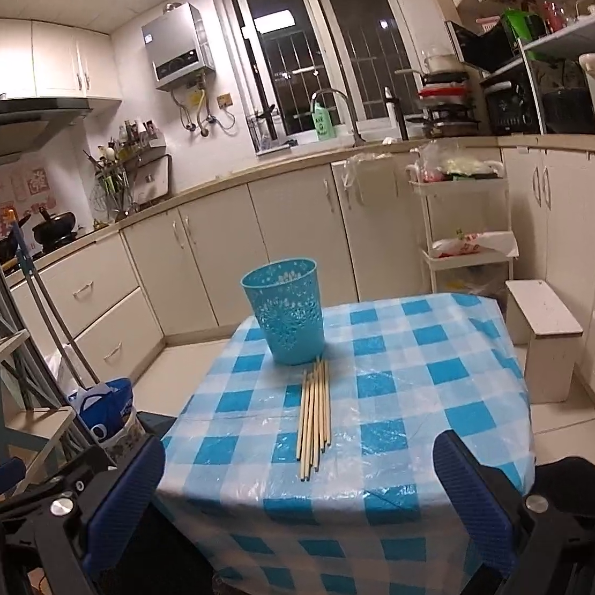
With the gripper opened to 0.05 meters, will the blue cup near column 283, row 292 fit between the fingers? nope
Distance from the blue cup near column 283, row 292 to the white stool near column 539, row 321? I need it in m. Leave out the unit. 0.796
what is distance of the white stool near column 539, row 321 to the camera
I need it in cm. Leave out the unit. 80.1
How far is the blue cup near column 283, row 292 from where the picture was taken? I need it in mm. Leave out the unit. 537
